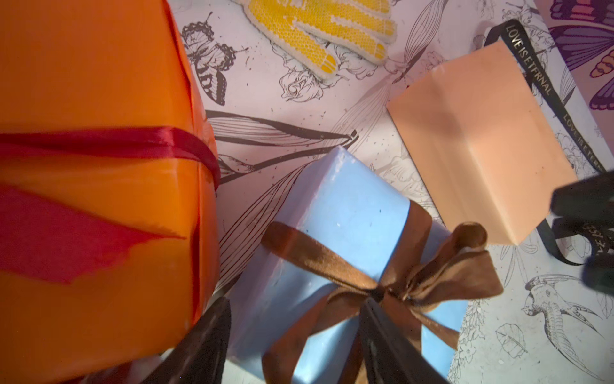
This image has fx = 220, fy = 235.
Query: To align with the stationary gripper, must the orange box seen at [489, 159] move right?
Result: no
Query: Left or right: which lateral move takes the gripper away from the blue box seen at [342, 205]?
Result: left
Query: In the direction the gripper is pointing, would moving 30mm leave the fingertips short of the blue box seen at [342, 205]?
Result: yes
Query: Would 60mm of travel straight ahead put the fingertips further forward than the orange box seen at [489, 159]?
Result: no
